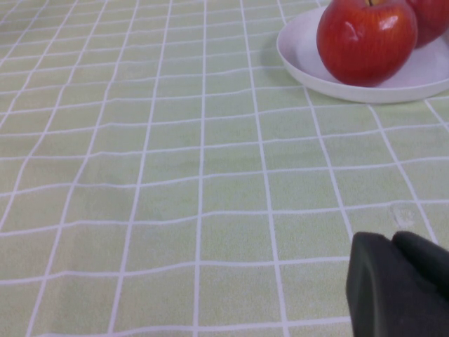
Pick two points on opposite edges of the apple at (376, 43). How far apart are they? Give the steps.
Real span ≈ 7.9 cm
Edge pixels: (316, 43), (415, 43)
Span in pixels = 415 − 316 = 99 px
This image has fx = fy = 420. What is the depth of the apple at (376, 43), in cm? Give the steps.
Depth = focal length × real span / span in pixels = 420 × 7.9 / 99 = 33.5 cm
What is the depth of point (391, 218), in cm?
26.7
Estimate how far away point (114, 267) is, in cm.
26.0
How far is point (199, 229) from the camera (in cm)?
27.6
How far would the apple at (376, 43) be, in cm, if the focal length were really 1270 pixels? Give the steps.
Depth = focal length × real span / span in pixels = 1270 × 7.9 / 99 = 101.3 cm
